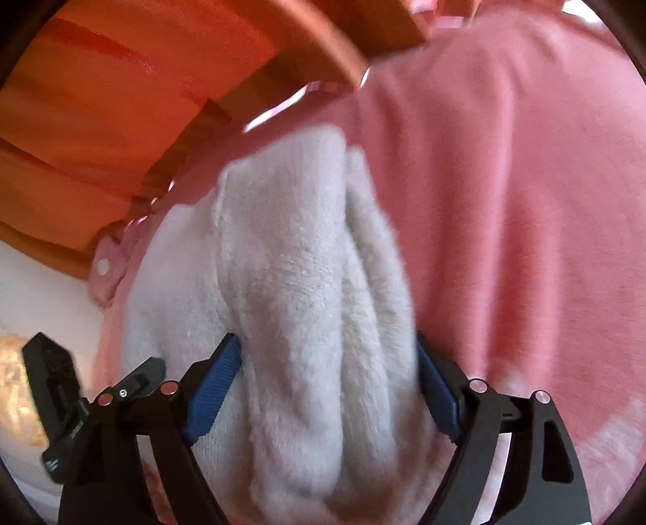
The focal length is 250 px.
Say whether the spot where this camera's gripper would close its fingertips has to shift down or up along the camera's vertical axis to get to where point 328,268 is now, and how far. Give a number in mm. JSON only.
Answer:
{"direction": "up", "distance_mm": 38}

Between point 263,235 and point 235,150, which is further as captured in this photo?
point 235,150

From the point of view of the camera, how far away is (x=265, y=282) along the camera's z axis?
103 millimetres

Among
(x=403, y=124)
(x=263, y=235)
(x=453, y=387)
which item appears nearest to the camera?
(x=453, y=387)

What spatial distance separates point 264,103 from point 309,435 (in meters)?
0.384

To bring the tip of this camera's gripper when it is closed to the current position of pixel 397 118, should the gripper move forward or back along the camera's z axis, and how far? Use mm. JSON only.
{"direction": "forward", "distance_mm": 48}

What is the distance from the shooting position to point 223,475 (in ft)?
0.289

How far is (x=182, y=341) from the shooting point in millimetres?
125

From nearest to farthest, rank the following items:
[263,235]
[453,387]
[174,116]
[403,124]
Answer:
[453,387]
[263,235]
[403,124]
[174,116]

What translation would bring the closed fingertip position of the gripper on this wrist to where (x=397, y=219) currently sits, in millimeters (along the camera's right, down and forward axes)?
(45, -68, 16)

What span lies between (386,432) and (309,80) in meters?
0.358

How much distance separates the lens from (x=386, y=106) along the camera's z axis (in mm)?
191

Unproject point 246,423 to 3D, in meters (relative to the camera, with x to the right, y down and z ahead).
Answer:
(-0.036, 0.072, 0.099)

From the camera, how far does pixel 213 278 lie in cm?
12.5

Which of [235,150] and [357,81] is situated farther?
[235,150]

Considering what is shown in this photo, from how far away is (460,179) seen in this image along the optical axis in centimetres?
12.9

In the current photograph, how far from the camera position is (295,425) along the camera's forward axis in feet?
0.269

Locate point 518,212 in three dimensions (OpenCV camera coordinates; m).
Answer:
(0.111, -0.034, 0.106)

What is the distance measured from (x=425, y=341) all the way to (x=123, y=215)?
2.257ft

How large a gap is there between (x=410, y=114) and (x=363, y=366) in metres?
0.195

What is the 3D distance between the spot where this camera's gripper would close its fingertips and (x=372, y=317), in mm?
40

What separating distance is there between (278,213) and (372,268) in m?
0.049

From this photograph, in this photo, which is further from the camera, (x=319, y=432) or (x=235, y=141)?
(x=235, y=141)

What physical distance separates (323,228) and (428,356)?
6.8cm

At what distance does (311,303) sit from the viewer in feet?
0.304

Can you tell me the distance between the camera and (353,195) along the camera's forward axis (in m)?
0.124

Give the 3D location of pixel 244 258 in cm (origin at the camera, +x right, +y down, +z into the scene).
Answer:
(-3.6, -0.6, 11.4)
